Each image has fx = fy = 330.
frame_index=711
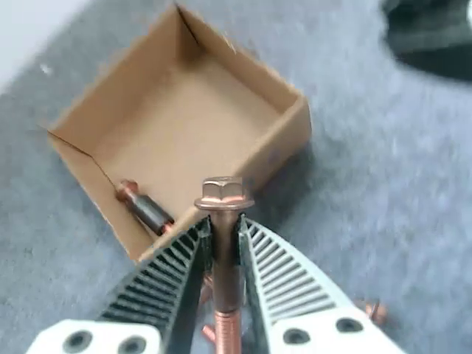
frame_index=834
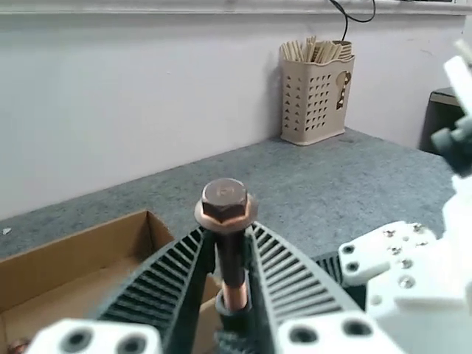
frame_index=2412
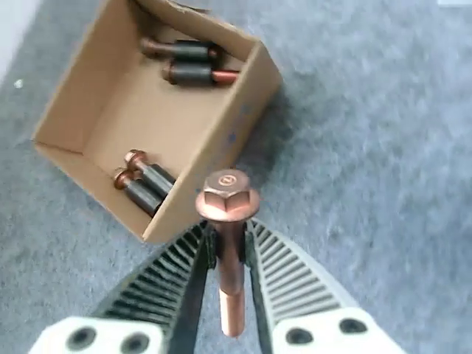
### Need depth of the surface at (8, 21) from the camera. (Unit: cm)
It's about 37.4 centimeters away.

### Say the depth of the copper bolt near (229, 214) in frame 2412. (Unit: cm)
About 11.3 centimeters from the camera.

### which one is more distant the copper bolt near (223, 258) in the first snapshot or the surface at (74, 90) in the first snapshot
The farther one is the surface at (74, 90) in the first snapshot.

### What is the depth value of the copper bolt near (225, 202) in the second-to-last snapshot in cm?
About 10.4 centimeters.

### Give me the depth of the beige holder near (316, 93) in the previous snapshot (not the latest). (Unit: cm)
Approximately 61.5 centimeters.

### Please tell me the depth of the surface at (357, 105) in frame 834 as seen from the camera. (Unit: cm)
Estimated at 82.0 centimeters.

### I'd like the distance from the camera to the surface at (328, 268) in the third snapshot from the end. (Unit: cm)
About 23.0 centimeters.

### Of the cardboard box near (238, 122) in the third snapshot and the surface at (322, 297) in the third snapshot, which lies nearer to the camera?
The surface at (322, 297) in the third snapshot is closest.

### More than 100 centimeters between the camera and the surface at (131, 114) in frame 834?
no

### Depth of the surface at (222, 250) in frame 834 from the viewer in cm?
Around 11.8 centimeters.

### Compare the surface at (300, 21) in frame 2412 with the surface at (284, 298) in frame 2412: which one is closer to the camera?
The surface at (284, 298) in frame 2412 is in front.

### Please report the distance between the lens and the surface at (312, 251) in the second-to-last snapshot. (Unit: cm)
Estimated at 37.8 centimeters.

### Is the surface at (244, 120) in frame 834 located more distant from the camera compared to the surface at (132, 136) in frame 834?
yes

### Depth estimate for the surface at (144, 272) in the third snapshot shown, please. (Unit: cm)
Around 9.7 centimeters.

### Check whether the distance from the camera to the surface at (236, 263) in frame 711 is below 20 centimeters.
yes

